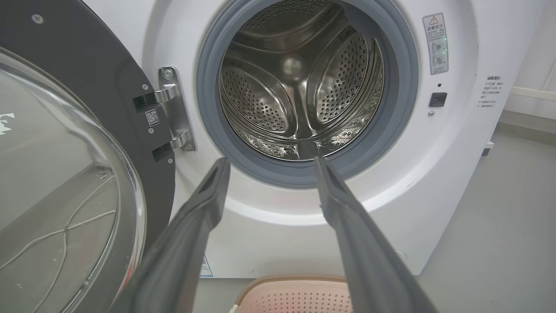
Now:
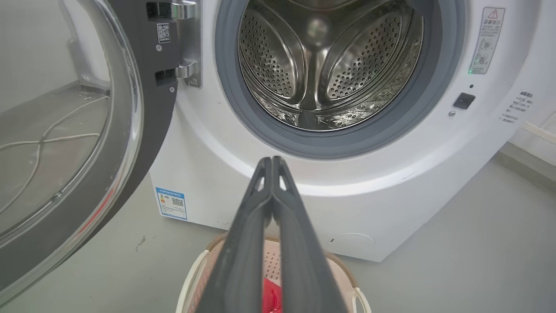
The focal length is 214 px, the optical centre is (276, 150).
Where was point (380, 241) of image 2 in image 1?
[410, 252]
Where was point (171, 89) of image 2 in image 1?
[169, 161]
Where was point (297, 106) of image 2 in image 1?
[294, 137]
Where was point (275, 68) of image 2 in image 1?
[264, 108]
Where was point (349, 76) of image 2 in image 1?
[334, 98]
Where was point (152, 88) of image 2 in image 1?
[151, 165]
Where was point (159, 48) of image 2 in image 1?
[151, 131]
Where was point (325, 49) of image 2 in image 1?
[304, 81]
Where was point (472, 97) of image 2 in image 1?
[444, 94]
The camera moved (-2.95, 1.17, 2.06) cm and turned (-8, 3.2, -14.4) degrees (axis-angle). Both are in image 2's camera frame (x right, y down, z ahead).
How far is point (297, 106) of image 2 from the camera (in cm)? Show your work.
Match in image 1: (294, 137)
Lens distortion: small
With the camera's turn undone = (294, 137) rotated by (8, -3.2, 14.4) degrees = (289, 110)
Disparity in x = 289 - 297 = -8 px, too small to triangulate
Depth by eye ≈ 75.9 cm
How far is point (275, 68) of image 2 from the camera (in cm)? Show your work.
Match in image 1: (264, 108)
Lens distortion: small
With the camera's turn undone = (264, 108) rotated by (8, -3.2, 14.4) degrees = (267, 73)
Disparity in x = 267 - 275 = -8 px, too small to triangulate
Depth by eye ≈ 69.5 cm
